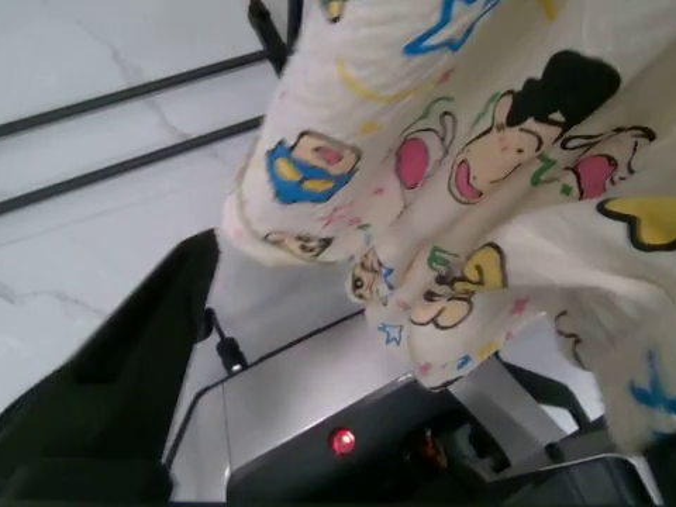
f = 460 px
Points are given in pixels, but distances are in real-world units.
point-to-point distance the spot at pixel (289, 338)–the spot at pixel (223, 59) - 576 mm
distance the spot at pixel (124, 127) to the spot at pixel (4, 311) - 370 mm
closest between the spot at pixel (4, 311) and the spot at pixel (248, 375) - The spot at pixel (248, 375)
